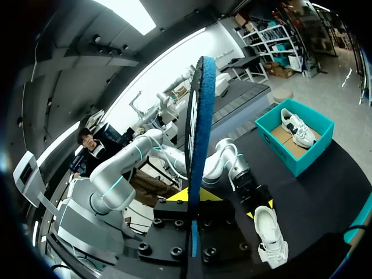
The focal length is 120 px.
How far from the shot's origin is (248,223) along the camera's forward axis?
0.411 meters

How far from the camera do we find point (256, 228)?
1.061 ft

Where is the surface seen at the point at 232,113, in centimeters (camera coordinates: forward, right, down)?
(120.3, 38.3, -31.1)

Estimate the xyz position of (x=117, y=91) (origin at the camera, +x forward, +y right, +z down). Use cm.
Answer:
(392.3, -315.4, -206.8)

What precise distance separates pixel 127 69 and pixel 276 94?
4836 mm

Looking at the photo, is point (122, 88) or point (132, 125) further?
point (132, 125)

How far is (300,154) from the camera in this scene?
17.47 inches

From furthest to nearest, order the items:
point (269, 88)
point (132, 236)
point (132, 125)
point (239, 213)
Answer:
point (132, 125) > point (269, 88) > point (132, 236) > point (239, 213)

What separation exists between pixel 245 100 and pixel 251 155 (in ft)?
2.542

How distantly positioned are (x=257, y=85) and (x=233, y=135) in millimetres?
896

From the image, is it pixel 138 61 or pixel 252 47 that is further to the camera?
pixel 138 61

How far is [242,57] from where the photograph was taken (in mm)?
3468

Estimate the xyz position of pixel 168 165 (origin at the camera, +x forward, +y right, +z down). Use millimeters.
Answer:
(2140, -476, 413)

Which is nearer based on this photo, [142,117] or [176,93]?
[142,117]

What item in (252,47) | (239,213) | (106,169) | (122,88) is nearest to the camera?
(106,169)

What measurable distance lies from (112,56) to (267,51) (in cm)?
475.4

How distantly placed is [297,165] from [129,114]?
5437mm

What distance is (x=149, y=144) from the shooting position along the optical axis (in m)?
0.632

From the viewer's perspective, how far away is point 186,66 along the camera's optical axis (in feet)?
12.583

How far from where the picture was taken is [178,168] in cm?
65.0

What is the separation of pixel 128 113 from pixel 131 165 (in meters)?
4.970

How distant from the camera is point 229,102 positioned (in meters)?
1.361

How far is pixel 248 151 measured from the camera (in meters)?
0.711
